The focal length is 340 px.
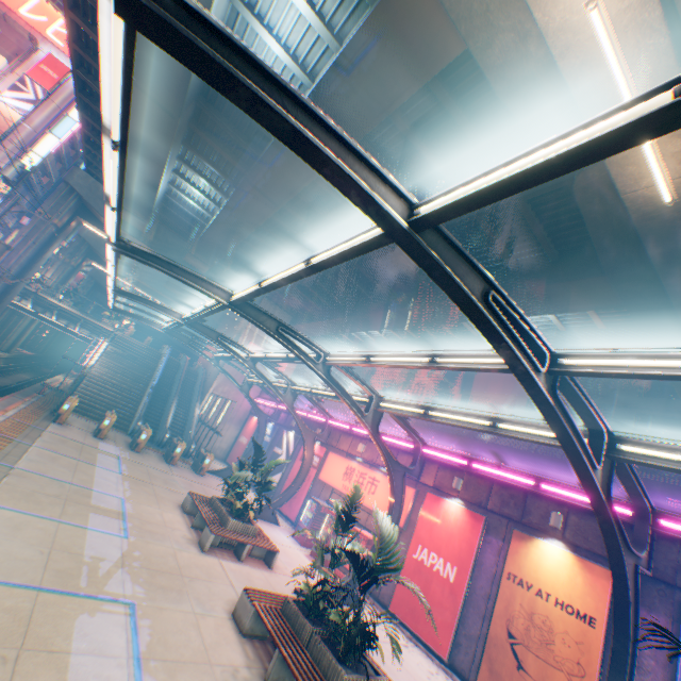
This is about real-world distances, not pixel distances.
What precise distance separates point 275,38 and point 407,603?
19.9 metres

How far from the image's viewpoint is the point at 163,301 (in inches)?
1676

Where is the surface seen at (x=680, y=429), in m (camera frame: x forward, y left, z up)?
(25.53, -25.49, -6.66)

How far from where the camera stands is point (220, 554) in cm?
1092

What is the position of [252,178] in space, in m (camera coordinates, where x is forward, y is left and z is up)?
(15.93, 4.11, 7.59)

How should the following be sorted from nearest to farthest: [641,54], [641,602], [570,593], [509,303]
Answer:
[509,303]
[641,54]
[641,602]
[570,593]

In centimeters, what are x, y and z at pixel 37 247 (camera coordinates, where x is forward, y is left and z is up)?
(2489, 2213, 681)

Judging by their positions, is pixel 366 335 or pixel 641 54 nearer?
pixel 641 54

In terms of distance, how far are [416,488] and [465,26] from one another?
14.5 m

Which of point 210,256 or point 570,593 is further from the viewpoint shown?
point 210,256

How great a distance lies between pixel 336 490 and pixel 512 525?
9.18 meters

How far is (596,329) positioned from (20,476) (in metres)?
23.6

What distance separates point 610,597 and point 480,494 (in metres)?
4.21

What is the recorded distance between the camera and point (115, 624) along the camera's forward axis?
6043 millimetres

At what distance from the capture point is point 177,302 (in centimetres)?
4256

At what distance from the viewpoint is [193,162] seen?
19312 mm

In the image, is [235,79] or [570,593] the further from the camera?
[570,593]

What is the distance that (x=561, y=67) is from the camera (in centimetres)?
659

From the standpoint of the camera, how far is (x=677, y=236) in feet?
28.0

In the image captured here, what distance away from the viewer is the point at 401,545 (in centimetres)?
1355

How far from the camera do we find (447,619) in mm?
10859

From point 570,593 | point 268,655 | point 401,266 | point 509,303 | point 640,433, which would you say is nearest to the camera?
point 509,303

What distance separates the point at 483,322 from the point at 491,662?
10612 mm
